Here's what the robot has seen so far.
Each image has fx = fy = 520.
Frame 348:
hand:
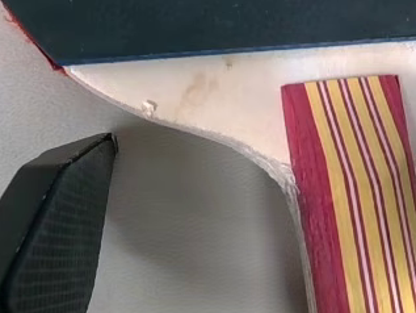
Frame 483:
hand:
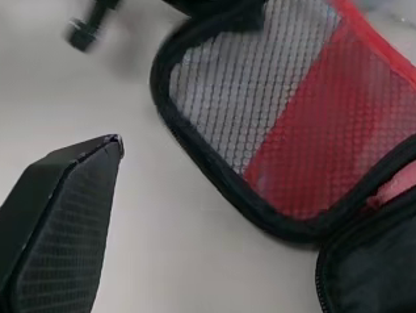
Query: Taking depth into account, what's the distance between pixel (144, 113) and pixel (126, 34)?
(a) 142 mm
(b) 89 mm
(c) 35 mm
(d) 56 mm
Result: (d)
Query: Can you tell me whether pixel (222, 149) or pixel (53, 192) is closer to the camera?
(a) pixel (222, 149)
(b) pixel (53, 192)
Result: (b)
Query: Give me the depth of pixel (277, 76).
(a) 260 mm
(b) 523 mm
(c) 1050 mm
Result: (a)
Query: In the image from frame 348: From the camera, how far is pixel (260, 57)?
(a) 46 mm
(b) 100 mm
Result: (b)
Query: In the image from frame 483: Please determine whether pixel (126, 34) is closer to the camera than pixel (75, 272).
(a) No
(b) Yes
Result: (a)
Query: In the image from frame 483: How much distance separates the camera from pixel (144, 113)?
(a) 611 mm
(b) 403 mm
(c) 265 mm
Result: (c)
